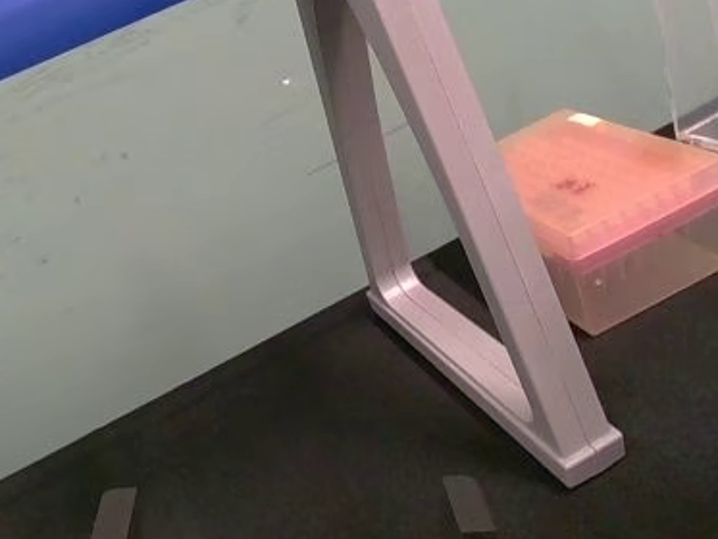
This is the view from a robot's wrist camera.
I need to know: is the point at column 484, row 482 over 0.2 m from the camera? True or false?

true

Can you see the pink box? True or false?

true

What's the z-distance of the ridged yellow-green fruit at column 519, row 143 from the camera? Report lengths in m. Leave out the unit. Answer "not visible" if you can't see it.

not visible

